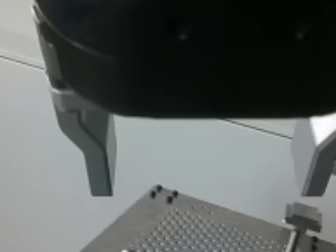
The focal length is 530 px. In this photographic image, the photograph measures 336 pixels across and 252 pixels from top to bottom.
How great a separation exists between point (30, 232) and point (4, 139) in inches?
11.87

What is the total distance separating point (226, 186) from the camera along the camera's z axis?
1374mm

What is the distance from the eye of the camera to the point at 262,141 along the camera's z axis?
1309 mm

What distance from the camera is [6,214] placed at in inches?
65.13

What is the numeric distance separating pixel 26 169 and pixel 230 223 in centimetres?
90.7

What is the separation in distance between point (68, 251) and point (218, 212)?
0.87m

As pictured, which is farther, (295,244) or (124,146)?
(124,146)

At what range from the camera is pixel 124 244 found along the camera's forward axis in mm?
715

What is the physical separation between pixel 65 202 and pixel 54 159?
0.14m

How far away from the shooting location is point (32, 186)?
62.63 inches

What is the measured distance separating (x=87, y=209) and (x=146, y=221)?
78.9 cm

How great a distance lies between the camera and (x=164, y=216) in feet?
2.68

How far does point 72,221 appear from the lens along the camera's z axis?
157.5 centimetres

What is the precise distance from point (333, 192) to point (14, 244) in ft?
3.27

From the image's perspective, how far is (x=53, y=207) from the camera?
1.58 m

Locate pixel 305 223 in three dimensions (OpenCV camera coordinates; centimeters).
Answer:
(16.9, 12.0, 64.3)

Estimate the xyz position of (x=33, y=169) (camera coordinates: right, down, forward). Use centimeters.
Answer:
(-40.0, 13.0, 157.2)

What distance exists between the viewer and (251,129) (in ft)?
4.30

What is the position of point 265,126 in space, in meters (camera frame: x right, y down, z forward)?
(0.243, 0.000, 1.318)
